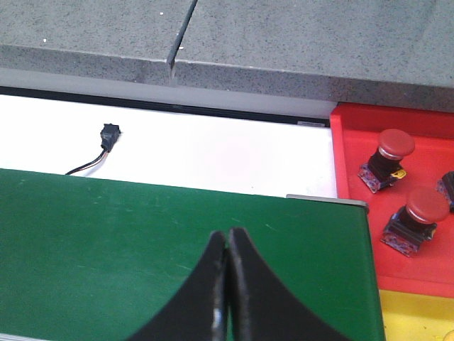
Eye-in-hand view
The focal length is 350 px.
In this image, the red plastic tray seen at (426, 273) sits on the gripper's right.
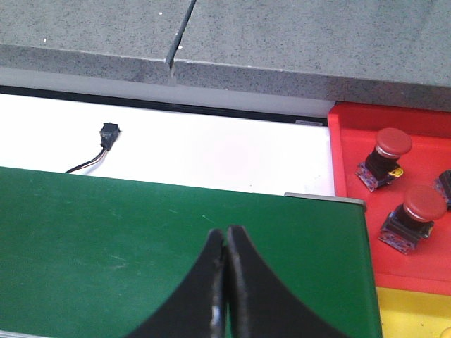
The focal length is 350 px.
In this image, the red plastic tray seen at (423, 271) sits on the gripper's right.
